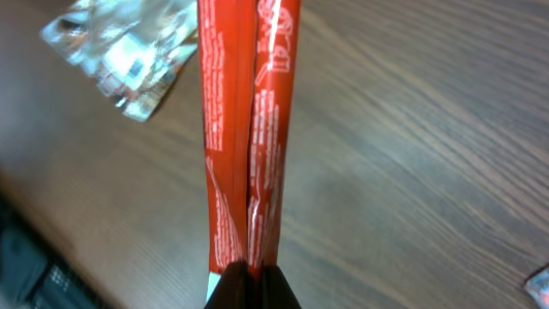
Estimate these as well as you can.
**What's the distance to the surface at (206, 263) from the camera position? Use a full sentence.**
The camera is separated from the surface at (206, 263) by 33.0 centimetres.

**What's the distance from my viewpoint to the surface at (277, 95)? Use a full sentence.**
Measured from the camera, the surface at (277, 95) is 8.4 centimetres away.

**Nearer to camera: the surface at (227, 226), or the surface at (30, 129)? Use a full sentence.**
Of the surface at (227, 226) and the surface at (30, 129), nearest the camera position is the surface at (227, 226).

